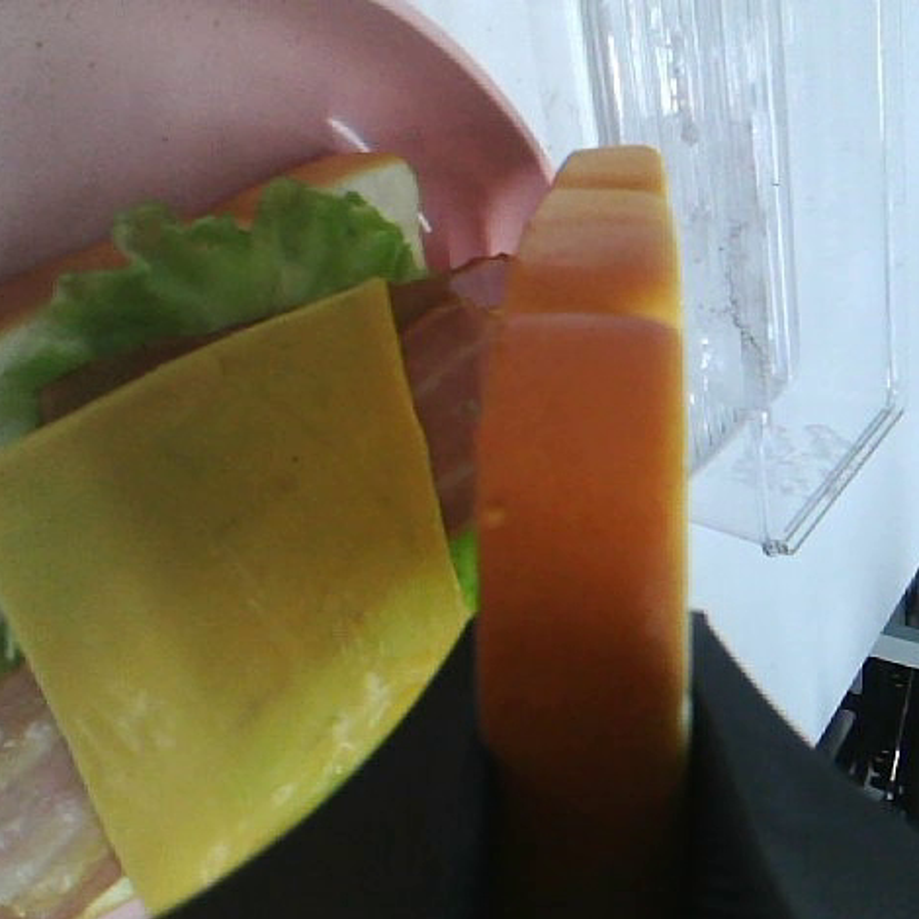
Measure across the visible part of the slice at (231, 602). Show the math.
Actual span ≈ 7.5 cm
Edges: (47, 696), (435, 500)
Apparent span = √((435 − 47)² + (696 − 500)²) = 435 px
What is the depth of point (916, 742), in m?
2.315
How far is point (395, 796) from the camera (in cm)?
7.8
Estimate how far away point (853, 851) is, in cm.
6.9
